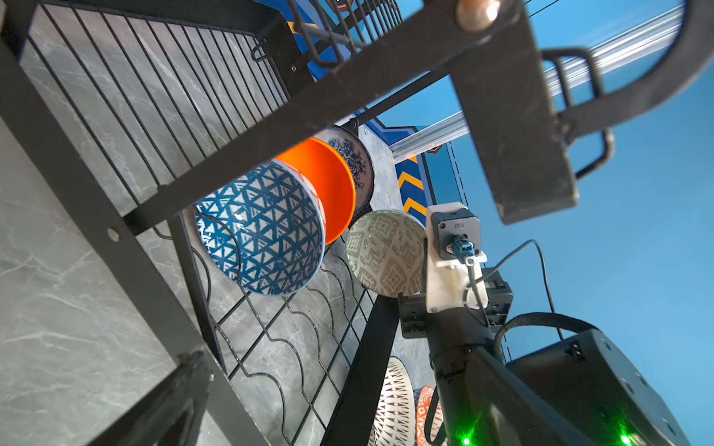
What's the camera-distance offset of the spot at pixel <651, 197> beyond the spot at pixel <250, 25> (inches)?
9.3 inches
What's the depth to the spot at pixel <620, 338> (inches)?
21.6 inches
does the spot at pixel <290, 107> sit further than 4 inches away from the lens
no
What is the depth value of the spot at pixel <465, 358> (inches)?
8.8 inches
